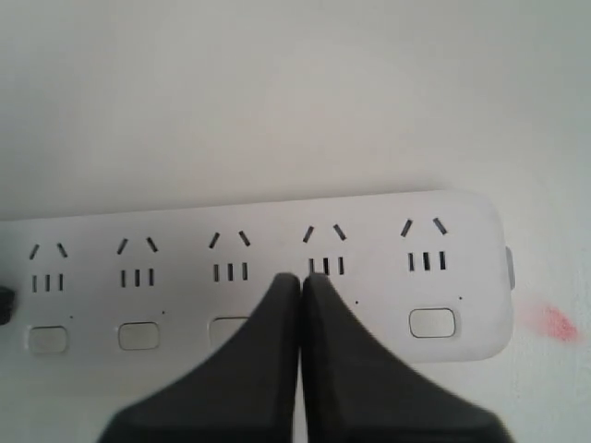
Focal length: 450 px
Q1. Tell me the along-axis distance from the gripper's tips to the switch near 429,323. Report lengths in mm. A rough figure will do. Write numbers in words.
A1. fifty-eight millimetres

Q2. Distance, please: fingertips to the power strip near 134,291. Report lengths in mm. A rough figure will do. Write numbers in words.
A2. one hundred twelve millimetres

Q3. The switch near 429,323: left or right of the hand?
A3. right

